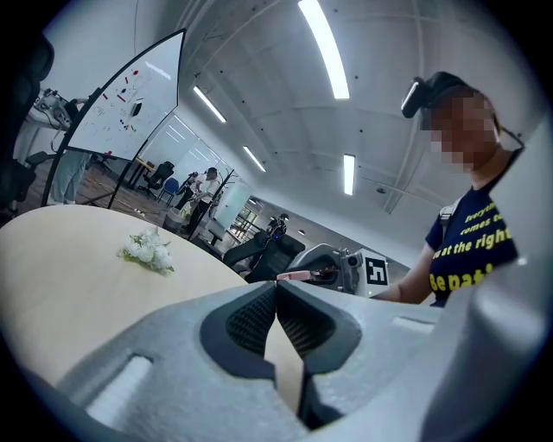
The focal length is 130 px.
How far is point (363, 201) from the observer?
3.737 metres

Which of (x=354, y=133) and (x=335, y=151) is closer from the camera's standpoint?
(x=354, y=133)

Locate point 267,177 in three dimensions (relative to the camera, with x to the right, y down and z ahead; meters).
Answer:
(-0.373, -1.850, 5.850)

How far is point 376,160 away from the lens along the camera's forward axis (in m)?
2.429

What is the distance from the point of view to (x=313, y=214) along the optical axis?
174.38 inches

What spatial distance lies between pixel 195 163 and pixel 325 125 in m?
4.033

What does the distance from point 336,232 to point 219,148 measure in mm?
4956

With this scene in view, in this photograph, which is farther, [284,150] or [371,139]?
[284,150]

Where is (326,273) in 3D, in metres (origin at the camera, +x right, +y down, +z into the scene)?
(0.097, 0.107, 0.230)

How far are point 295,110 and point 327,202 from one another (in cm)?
298.2

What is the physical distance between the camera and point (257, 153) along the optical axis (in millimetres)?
5077

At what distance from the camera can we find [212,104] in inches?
96.27

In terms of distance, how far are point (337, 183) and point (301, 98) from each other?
9.412ft

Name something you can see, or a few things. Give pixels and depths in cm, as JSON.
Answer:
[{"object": "pink case", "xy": [295, 275], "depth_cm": 17.3}]

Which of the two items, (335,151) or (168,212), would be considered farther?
(335,151)

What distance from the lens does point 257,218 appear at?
555.8 centimetres

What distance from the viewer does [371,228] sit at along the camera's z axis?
3391 mm

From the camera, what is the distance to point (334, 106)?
196.4 centimetres
